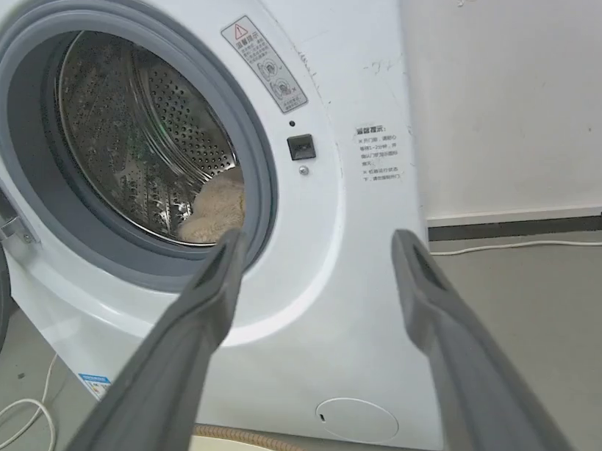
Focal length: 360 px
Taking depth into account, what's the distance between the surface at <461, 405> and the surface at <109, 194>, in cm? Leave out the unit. 57.7
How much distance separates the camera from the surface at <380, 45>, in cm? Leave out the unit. 24.2
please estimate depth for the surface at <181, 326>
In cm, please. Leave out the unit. 7.7
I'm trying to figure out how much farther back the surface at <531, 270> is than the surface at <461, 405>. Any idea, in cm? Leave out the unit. 69.8
